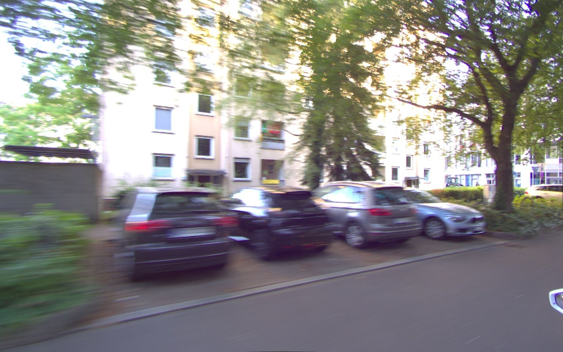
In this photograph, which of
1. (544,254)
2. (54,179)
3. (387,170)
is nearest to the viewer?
(544,254)

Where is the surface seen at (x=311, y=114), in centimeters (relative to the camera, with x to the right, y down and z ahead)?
(93, -208, 980)

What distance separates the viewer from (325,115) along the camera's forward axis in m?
10.5

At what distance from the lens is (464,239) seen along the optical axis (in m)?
7.80

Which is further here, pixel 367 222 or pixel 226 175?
pixel 226 175

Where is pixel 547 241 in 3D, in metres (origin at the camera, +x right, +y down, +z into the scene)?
(7.01, 1.63, 7.68)

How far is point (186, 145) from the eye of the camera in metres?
18.6

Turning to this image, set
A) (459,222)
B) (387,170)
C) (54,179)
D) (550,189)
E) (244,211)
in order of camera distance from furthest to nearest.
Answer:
(387,170) > (550,189) > (54,179) > (459,222) > (244,211)

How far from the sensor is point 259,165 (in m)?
22.4

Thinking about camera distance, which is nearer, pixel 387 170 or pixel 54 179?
pixel 54 179

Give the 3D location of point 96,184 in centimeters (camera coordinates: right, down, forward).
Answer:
(-580, 19, 892)

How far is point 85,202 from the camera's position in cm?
869

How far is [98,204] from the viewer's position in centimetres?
945

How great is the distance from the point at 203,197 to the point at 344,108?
4.47 m

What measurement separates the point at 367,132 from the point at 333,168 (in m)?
2.95

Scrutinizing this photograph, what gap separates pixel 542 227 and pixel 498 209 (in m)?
1.36

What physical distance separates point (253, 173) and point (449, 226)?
47.8 ft

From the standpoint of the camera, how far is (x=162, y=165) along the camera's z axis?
17.8m

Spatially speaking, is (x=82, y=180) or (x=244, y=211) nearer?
(x=244, y=211)

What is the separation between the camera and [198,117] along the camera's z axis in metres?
19.0

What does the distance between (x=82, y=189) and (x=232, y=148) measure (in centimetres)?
1173

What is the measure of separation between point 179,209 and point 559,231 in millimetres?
11723

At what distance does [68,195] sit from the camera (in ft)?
27.8
